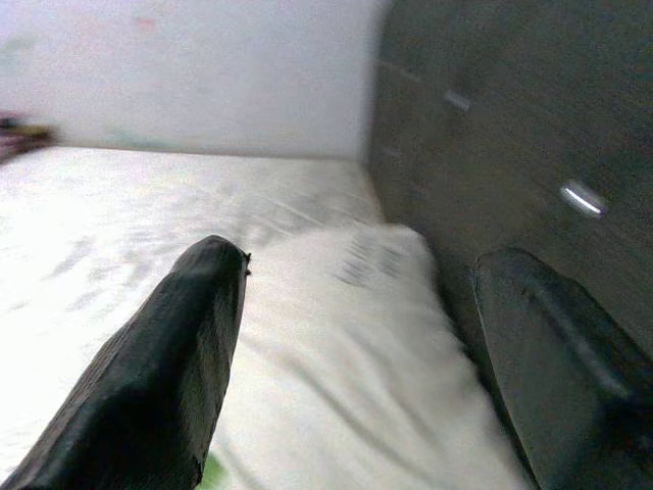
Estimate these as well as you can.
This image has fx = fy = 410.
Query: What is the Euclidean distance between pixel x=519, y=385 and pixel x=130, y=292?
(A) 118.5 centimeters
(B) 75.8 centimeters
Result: B
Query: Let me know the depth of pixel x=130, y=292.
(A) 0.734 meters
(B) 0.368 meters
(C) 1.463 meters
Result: A
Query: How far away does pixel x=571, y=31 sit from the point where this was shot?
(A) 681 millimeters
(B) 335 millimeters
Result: B
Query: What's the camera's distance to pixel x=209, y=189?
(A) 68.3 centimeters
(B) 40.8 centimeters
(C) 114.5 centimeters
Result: C
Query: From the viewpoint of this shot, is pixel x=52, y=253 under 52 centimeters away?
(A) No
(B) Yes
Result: A
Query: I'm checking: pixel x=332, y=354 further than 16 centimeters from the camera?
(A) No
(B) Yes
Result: B
